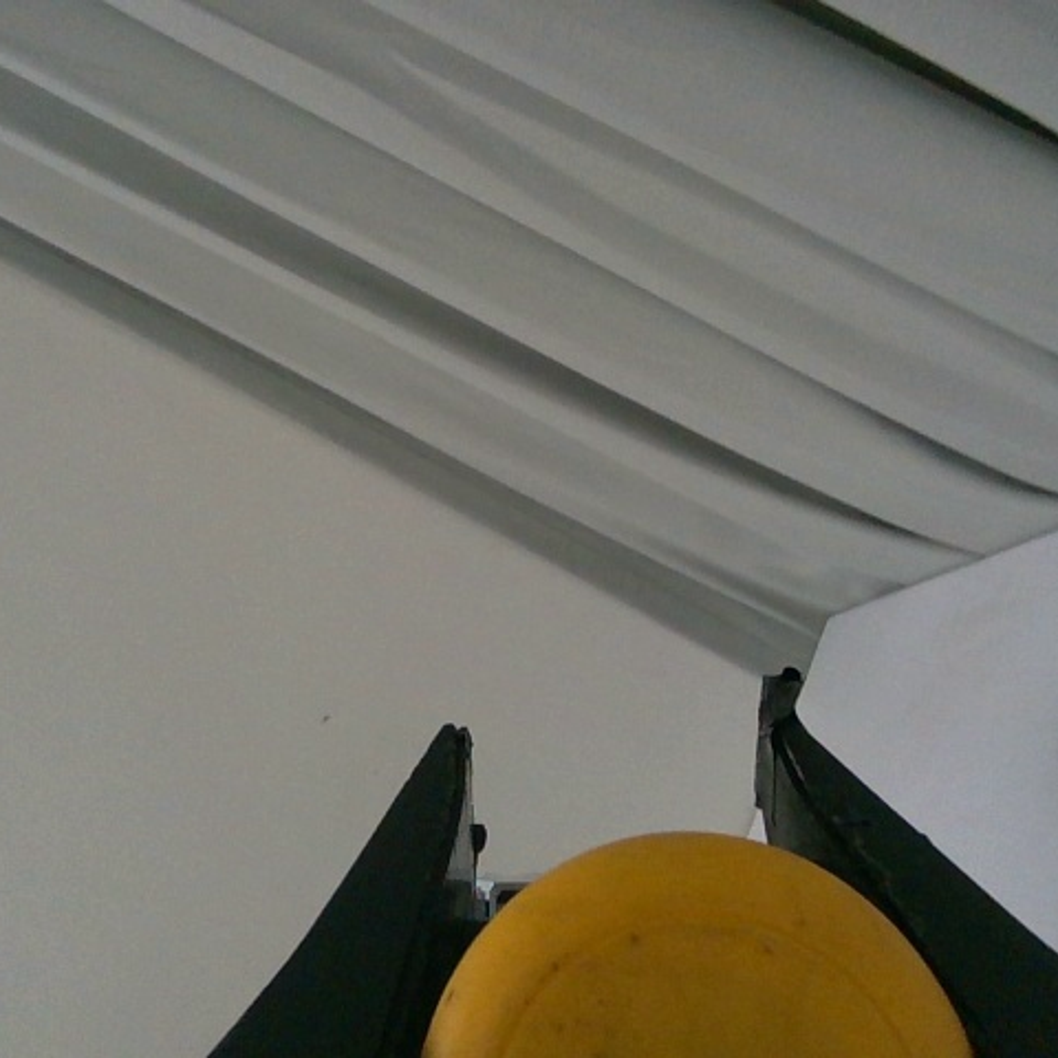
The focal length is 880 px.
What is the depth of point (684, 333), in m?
0.56
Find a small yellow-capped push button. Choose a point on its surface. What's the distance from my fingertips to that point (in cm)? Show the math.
Where the fingertips would meet: pixel (579, 737), depth: about 10.0 cm
Small yellow-capped push button: pixel (664, 946), depth: about 5.9 cm
Forward = object depth - fingertip depth = 5.9 - 10.0 = -4.1 cm
Right of the fingertips: about 0.3 cm
Down from the fingertips: about 0.5 cm
Total distance = sqrt(forward^2 + right^2 + down^2) = sqrt((-4.1)^2 + 0.3^2 + 0.5^2) = 4.1 cm
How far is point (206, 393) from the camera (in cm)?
84.9
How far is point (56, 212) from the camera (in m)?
0.76
